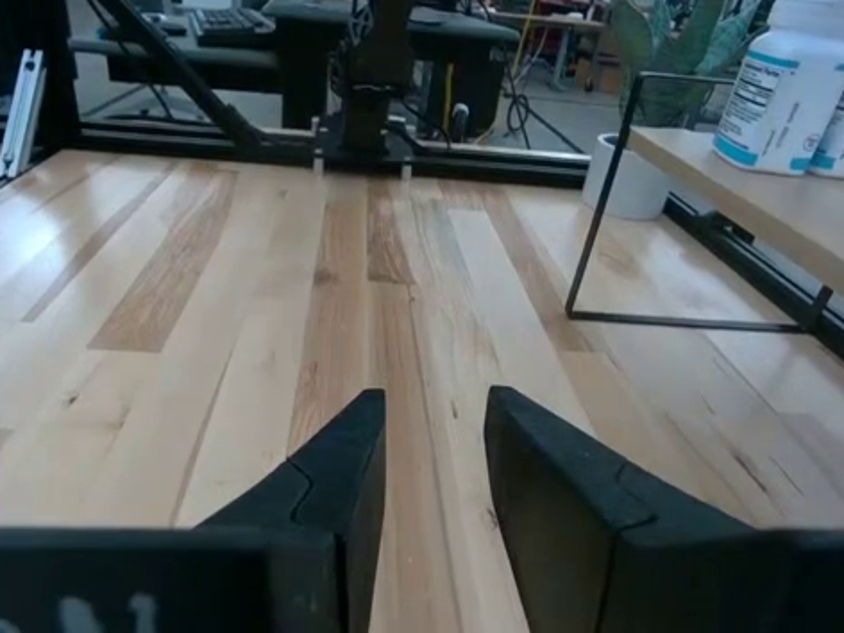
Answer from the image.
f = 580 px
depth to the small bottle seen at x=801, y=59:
28 cm
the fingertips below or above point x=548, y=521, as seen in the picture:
Above
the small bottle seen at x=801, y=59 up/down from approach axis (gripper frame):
Up by 8 cm
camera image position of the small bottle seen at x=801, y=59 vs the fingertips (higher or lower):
Higher
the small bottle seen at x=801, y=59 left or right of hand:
Right
